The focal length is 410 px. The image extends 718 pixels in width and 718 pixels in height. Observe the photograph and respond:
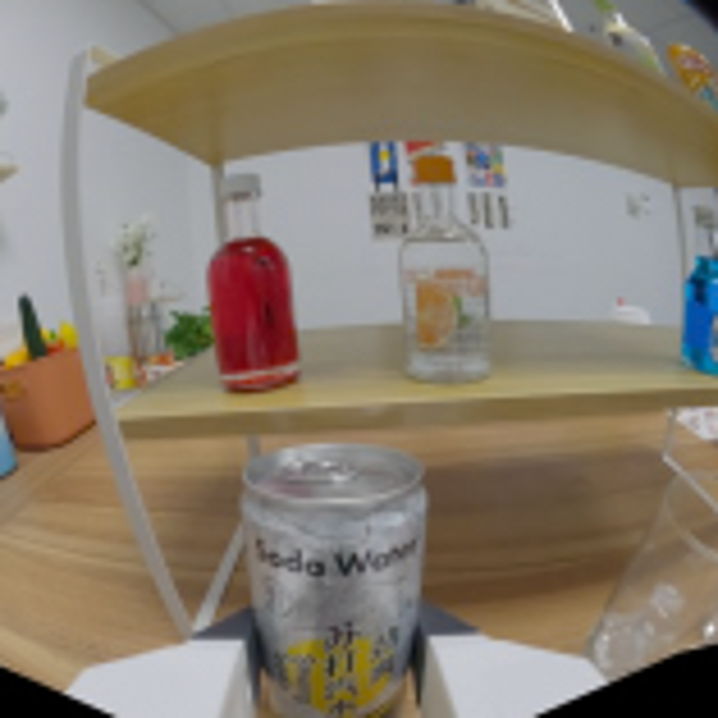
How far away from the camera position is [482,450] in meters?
0.44

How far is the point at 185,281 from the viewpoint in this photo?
1.85m

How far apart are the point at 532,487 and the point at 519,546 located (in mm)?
96

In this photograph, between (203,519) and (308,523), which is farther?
(203,519)

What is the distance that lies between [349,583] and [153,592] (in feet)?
0.80

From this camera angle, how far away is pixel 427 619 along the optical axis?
103 mm

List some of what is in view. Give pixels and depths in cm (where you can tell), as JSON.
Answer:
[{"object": "shelf", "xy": [500, 372], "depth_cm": 17.8}, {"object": "clear glass", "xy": [665, 583]}, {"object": "soda water can", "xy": [336, 592]}, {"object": "desk", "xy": [43, 560], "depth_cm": 24.5}, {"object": "red bottle", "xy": [253, 313], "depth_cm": 16.4}]

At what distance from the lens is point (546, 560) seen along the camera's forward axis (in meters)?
0.25

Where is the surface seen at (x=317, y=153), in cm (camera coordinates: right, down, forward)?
(-18.1, -103.7, 180.1)

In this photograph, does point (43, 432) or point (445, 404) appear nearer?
point (445, 404)

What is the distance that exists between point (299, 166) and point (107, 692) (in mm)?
2068

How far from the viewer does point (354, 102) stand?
21.2 centimetres

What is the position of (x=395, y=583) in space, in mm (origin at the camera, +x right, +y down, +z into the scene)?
(10, 56, 89)

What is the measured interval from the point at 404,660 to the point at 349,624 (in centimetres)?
3.1

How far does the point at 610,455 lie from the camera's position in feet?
1.29

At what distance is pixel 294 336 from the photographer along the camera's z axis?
0.18 m

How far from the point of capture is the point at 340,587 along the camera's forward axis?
0.275 ft

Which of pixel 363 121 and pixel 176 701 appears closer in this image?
pixel 176 701
